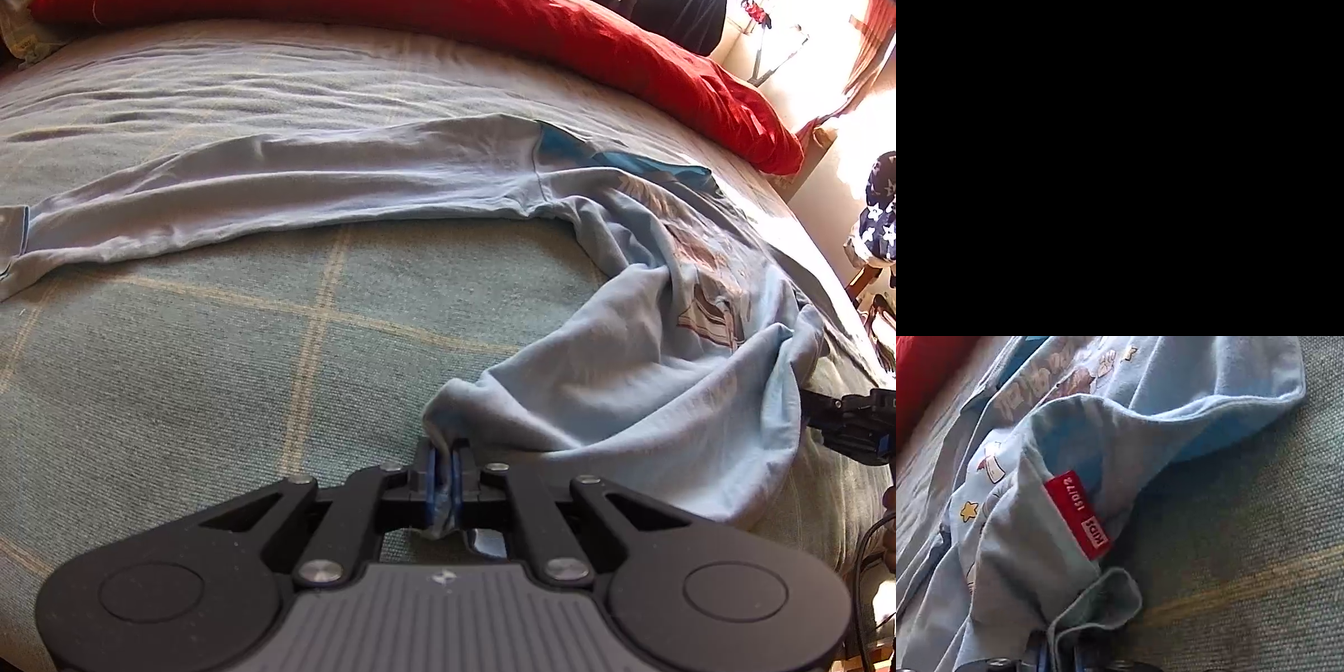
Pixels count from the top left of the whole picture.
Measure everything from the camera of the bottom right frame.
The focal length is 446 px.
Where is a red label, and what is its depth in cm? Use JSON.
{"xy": [1077, 513], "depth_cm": 13.1}
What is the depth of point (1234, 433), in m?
0.131
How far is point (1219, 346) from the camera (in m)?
0.146
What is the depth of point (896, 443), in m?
1.043
